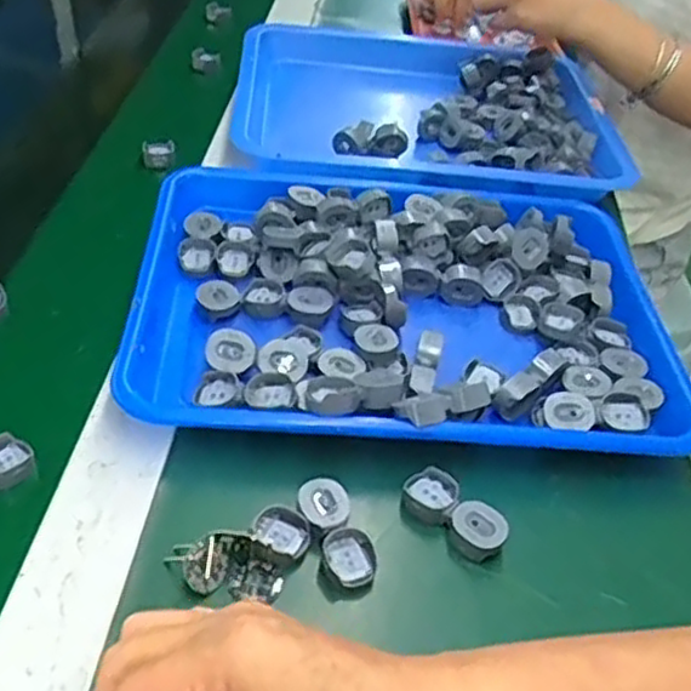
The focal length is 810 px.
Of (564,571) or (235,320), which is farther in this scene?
(235,320)

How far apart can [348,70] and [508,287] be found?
36.3cm

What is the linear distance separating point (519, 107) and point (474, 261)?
9.32 inches

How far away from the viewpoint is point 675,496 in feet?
1.498

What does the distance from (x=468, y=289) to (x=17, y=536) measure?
0.308m

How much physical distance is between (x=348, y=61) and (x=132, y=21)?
994 mm

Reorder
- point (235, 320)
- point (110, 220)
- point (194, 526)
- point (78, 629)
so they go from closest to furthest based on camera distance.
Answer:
point (78, 629) < point (194, 526) < point (235, 320) < point (110, 220)

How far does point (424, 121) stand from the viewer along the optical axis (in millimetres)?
715

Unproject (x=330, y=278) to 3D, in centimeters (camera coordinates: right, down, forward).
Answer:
(-1.0, -4.3, 51.7)

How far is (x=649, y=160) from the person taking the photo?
33.84 inches

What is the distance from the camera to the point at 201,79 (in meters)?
0.790

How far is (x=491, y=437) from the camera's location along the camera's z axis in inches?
16.99

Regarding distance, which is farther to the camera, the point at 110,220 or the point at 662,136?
the point at 662,136

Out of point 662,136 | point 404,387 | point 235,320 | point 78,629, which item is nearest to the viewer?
point 78,629

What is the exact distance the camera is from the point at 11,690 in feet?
1.105

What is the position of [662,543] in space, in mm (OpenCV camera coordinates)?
(167, 105, 434)

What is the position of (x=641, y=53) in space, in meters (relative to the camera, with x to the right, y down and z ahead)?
(0.257, -0.253, 0.705)

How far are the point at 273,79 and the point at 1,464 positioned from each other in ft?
1.717

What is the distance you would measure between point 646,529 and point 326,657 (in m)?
0.231

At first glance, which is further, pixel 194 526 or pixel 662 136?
pixel 662 136

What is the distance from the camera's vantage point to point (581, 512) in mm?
438

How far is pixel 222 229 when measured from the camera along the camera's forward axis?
0.555 m

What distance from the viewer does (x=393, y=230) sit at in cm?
53.1
